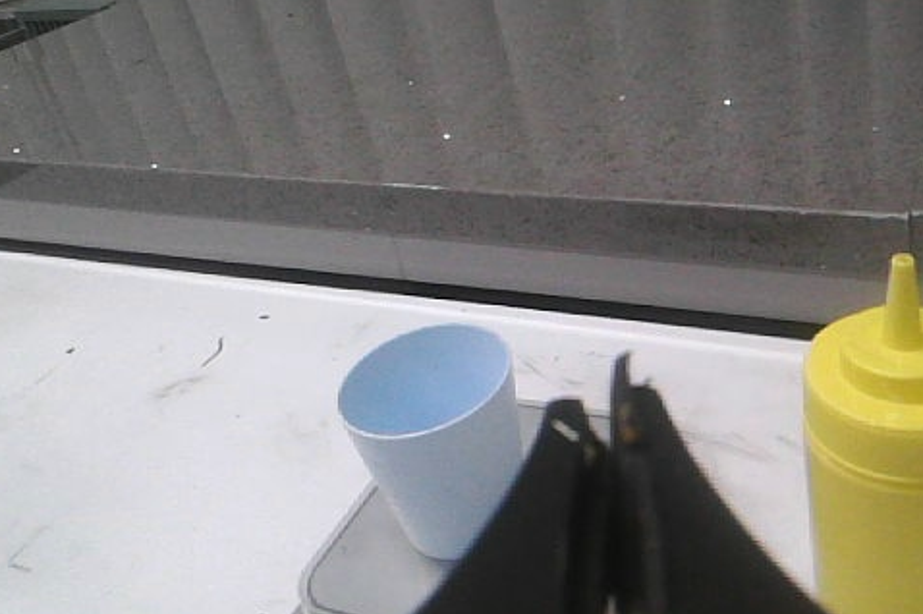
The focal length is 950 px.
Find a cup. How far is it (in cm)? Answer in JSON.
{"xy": [429, 404], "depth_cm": 43.6}
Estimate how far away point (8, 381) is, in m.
0.696
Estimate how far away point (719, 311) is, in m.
0.614
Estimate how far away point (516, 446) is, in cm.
41.7
